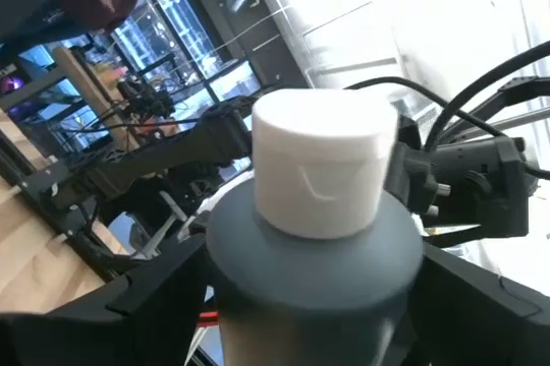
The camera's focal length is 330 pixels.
<question>Which way, up or down in its own camera frame, should the end effector shift to point directly at the white cap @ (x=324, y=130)?</question>
<answer>up</answer>
